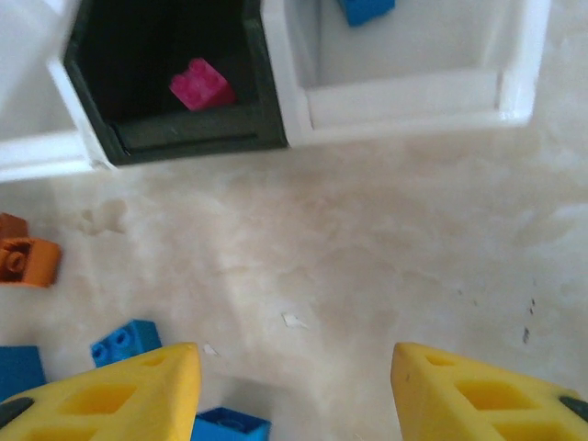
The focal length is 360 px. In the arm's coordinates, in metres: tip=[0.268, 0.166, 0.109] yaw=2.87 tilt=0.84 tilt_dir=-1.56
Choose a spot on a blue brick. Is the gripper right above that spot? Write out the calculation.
Blue brick: pixel (219, 424)
Spot straight below the gripper: (354, 357)
Error right in the picture ≈ -0.059 m
Error up in the picture ≈ -0.028 m
Picture right, in the arm's axes = (cos(yaw), sin(yaw)) = (cos(2.87), sin(2.87)) = (-0.963, 0.268)
Picture up, in the arm's axes = (-sin(yaw), cos(yaw)) = (-0.268, -0.963)
Move = error right × picture right + error up × picture up = -0.059 × (-0.963, 0.268) + (-0.028) × (-0.268, -0.963) = (0.064, 0.011) m
New position = tip + move = (0.268, 0.166) + (0.064, 0.011) = (0.332, 0.177) m
Length of the move = √(0.064² + 0.011²) = 0.065 m
Lined up (within 0.02 m)? 0.065 ≥ 0.02, so no
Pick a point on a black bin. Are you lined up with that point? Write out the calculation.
Black bin: pixel (130, 46)
Spot straight below the gripper: (354, 357)
Error right in the picture ≈ -0.131 m
Error up in the picture ≈ 0.198 m
Picture right, in the arm's axes = (cos(yaw), sin(yaw)) = (cos(2.87), sin(2.87)) = (-0.963, 0.268)
Picture up, in the arm's axes = (-sin(yaw), cos(yaw)) = (-0.268, -0.963)
Move = error right × picture right + error up × picture up = -0.131 × (-0.963, 0.268) + 0.198 × (-0.268, -0.963) = (0.073, -0.226) m
New position = tip + move = (0.268, 0.166) + (0.073, -0.226) = (0.341, -0.060) m
Length of the move = √(0.073² + (-0.226)²) = 0.237 m
Lined up (within 0.02 m)? 0.237 ≥ 0.02, so no
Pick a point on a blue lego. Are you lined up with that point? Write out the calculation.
Blue lego: pixel (138, 337)
Spot straight below the gripper: (354, 357)
Error right in the picture ≈ -0.117 m
Error up in the picture ≈ 0.011 m
Picture right, in the arm's axes = (cos(yaw), sin(yaw)) = (cos(2.87), sin(2.87)) = (-0.963, 0.268)
Picture up, in the arm's axes = (-sin(yaw), cos(yaw)) = (-0.268, -0.963)
Move = error right × picture right + error up × picture up = -0.117 × (-0.963, 0.268) + 0.011 × (-0.268, -0.963) = (0.110, -0.042) m
New position = tip + move = (0.268, 0.166) + (0.110, -0.042) = (0.378, 0.124) m
Length of the move = √(0.110² + (-0.042)²) = 0.118 m
Lined up (within 0.02 m)? 0.118 ≥ 0.02, so no
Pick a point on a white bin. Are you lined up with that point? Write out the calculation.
White bin: pixel (450, 89)
Spot straight below the gripper: (354, 357)
Error right in the picture ≈ 0.059 m
Error up in the picture ≈ 0.119 m
Picture right, in the arm's axes = (cos(yaw), sin(yaw)) = (cos(2.87), sin(2.87)) = (-0.963, 0.268)
Picture up, in the arm's axes = (-sin(yaw), cos(yaw)) = (-0.268, -0.963)
Move = error right × picture right + error up × picture up = 0.059 × (-0.963, 0.268) + 0.119 × (-0.268, -0.963) = (-0.089, -0.099) m
New position = tip + move = (0.268, 0.166) + (-0.089, -0.099) = (0.179, 0.067) m
Length of the move = √((-0.089)² + (-0.099)²) = 0.133 m
Lined up (within 0.02 m)? 0.133 ≥ 0.02, so no
